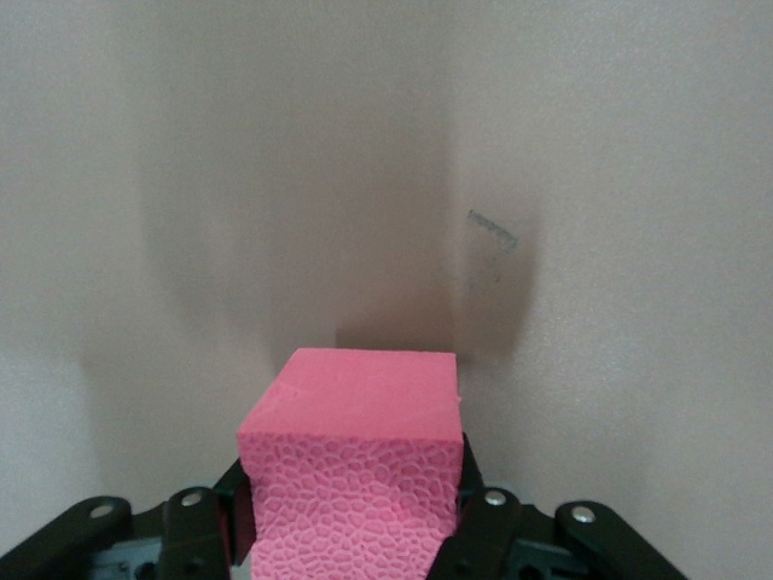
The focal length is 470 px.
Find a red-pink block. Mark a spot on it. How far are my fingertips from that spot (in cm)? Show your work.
Where the fingertips would meet: at (360, 472), depth ≈ 16.4 cm
Red-pink block: at (350, 444), depth ≈ 11.6 cm
Ahead = object depth − fingertip depth = 11.6 − 16.4 = -4.8 cm
Right of the fingertips ≈ 0.1 cm
Down from the fingertips ≈ -2.6 cm
Distance = √(ahead² + right² + down²) = √((-4.8)² + 0.1² + (-2.6)²) = 5.5 cm
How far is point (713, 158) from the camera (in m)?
0.14
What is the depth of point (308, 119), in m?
0.16
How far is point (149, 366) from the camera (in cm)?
20.1
